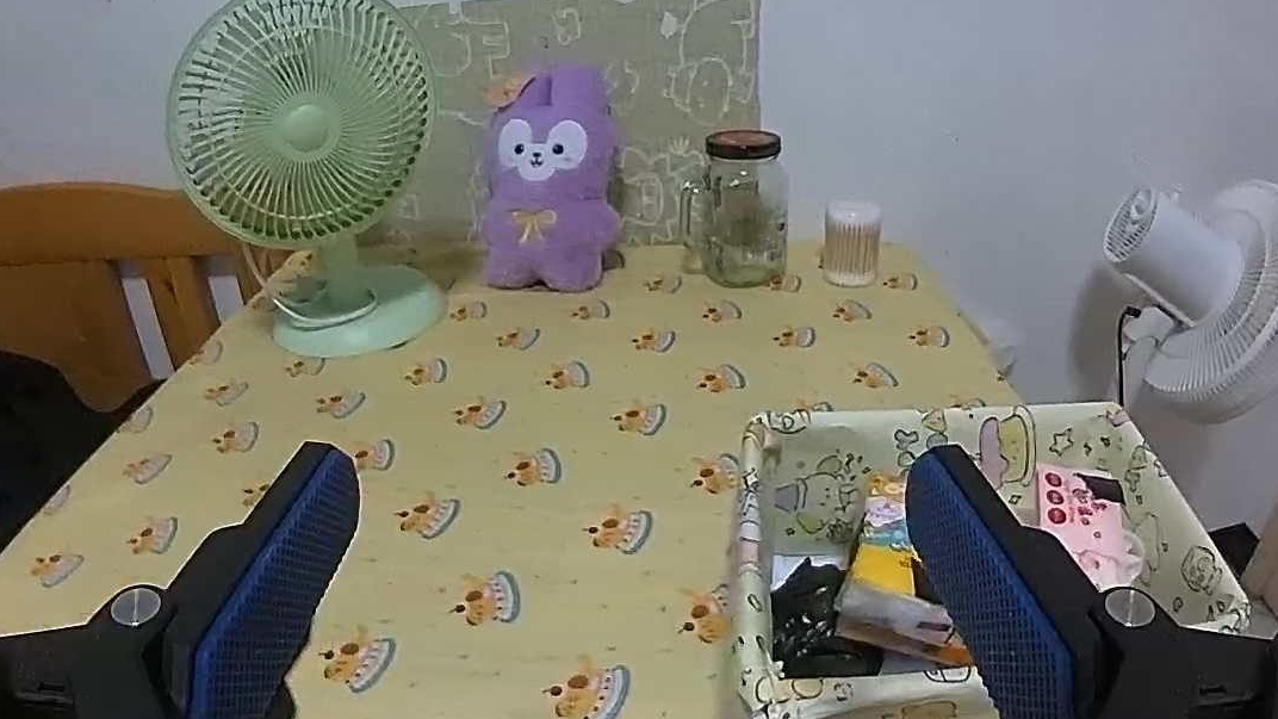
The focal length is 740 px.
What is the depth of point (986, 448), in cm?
31.7
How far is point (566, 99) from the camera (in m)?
0.725
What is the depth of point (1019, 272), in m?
0.822
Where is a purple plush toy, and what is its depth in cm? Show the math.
Position in the image: (547, 185)
Edge pixels: (550, 69), (550, 289)
Size in pixels = 289 - 69 = 220 px
Actual size ≈ 22.4 cm
Distance = focal length · actual size / size in pixels = 740 · 22.4 / 220 = 75.3 cm
